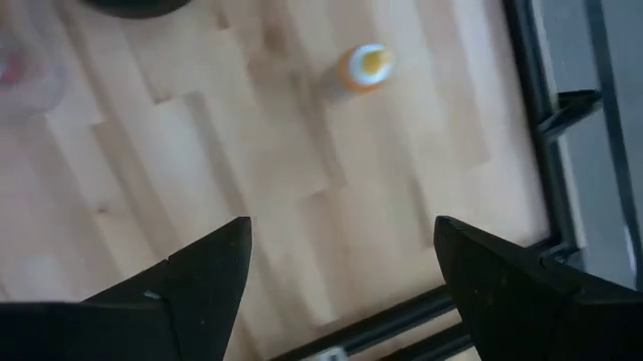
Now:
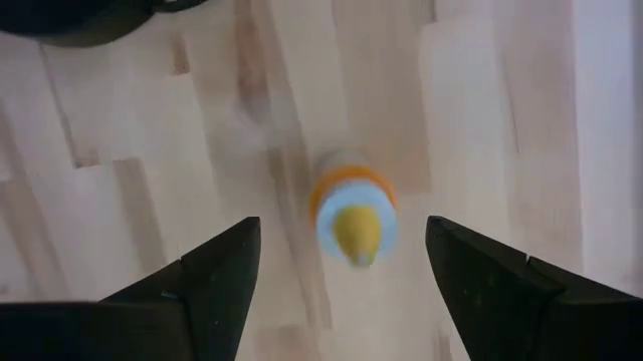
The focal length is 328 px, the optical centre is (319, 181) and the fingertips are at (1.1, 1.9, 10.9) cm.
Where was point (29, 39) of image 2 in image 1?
[112, 16]
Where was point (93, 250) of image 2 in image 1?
[176, 167]
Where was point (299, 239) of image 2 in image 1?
[316, 125]
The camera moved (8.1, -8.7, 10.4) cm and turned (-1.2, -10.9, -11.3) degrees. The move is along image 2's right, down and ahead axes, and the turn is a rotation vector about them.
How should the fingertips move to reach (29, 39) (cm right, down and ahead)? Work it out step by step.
Match in image 1: (112, 16)
Lens distortion: small
Without the rotation = (112, 16) rotated by (1.2, 10.9, 11.3) degrees = (222, -7)
Shift in x = 222 - 29 = 193 px
Pixels from centre = 222 - 319 = -97 px
Depth = (focal length · move right - pixels from centre · move ahead) / shift = (328 · 8.1 - (-97) · 10.4) / 193 = (2656.8 - (-1008.8)) / 193 = 3665.6 / 193 = 19.0 cm
Right of the camera ≈ -17.0 cm
Down from the camera ≈ -8.3 cm
Offset = (right, down, depth) - fingertips = (-17.0, -8.3, 19.0) - (1.1, 1.9, 10.9) = (-18.1, -10.2, 8.1) cm
Would closing now pinch that exact spot? no
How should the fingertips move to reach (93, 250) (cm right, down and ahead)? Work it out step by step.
Match in image 1: (176, 167)
Lens distortion: small
Without the rotation = (176, 167) rotated by (1.2, 10.9, 11.3) degrees = (251, 141)
Shift in x = 251 - 93 = 158 px
Pixels from centre = 251 - 319 = -68 px
Depth = (focal length · move right - pixels from centre · move ahead) / shift = (328 · 8.1 - (-68) · 10.4) / 158 = (2656.8 - (-707.2)) / 158 = 3364 / 158 = 21.3 cm
Right of the camera ≈ -14.8 cm
Down from the camera ≈ 4.6 cm
Offset = (right, down, depth) - fingertips = (-14.8, 4.6, 21.3) - (1.1, 1.9, 10.9) = (-15.9, 2.7, 10.4) cm
Would closing now pinch that exact spot? no
